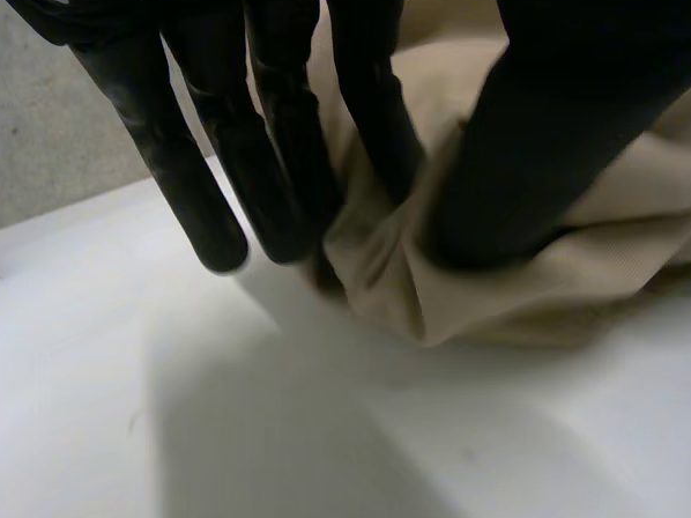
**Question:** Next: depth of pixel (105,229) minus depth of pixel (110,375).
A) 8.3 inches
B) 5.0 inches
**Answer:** A)

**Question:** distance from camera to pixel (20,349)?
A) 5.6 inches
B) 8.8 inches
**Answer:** B)

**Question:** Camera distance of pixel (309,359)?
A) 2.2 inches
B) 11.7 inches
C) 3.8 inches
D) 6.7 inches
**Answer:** D)

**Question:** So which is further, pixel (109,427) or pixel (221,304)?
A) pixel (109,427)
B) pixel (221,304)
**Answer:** B)

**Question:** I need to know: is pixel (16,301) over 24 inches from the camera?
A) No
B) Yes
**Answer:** A)

